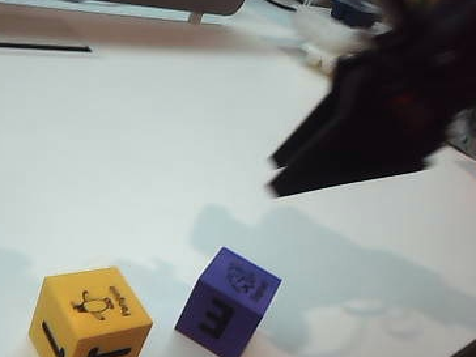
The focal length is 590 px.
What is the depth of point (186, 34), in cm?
101.4
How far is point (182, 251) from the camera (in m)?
0.51
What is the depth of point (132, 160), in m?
0.61
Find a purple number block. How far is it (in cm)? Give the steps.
Pixel: (232, 296)
Endpoints: (203, 345), (250, 262)
Apparent span = sqrt((250 - 203)^2 + (345 - 262)^2) = 95 px
Physical span ≈ 6.9 cm
Distance = focal length * physical span / apparent span = 590 * 6.9 / 95 = 42.9 cm
